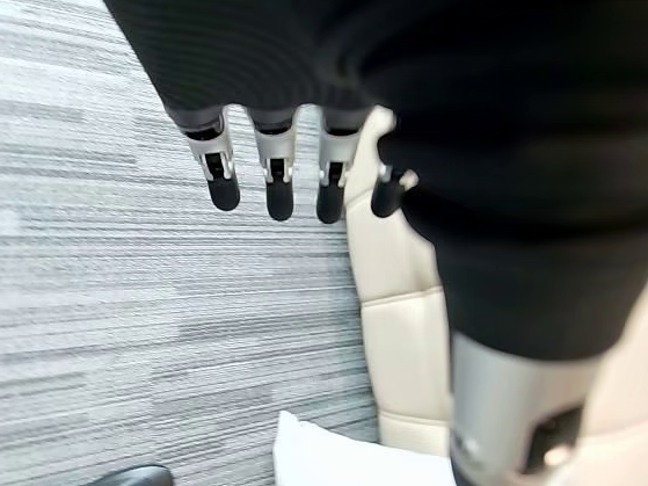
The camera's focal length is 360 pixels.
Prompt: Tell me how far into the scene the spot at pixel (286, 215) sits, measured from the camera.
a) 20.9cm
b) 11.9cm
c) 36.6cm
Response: a

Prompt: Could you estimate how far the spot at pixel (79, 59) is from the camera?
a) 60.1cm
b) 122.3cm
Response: a

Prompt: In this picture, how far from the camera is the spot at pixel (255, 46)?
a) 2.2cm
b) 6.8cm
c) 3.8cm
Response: b

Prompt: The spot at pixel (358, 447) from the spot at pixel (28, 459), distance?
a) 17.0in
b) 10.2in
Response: a

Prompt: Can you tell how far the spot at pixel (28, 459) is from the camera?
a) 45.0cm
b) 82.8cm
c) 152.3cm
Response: a

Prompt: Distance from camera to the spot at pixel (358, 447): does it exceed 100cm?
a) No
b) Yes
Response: a

